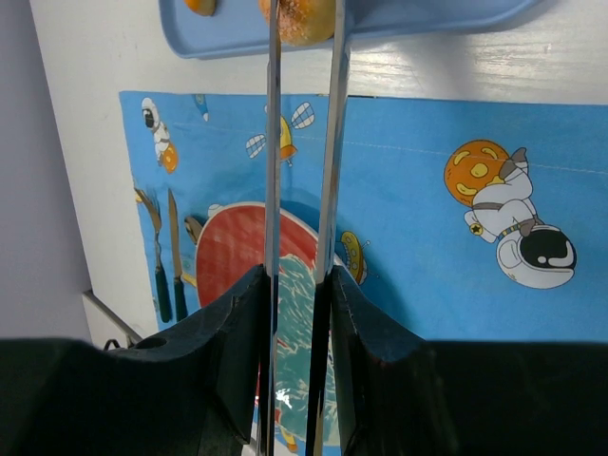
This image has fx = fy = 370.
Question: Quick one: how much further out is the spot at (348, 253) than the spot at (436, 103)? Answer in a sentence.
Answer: The difference in camera distance, the spot at (348, 253) minus the spot at (436, 103), is 6.7 centimetres.

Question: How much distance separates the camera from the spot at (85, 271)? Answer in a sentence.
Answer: The camera sees the spot at (85, 271) at a depth of 74.0 centimetres.

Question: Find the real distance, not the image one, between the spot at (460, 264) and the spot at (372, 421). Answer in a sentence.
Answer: The 3D distance between the spot at (460, 264) and the spot at (372, 421) comes to 18.1 centimetres.

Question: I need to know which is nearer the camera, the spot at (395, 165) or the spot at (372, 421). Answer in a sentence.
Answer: Of the spot at (395, 165) and the spot at (372, 421), nearest the camera position is the spot at (372, 421).

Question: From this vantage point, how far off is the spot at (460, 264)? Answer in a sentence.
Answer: The estimated depth of the spot at (460, 264) from the camera is 21.8 centimetres.

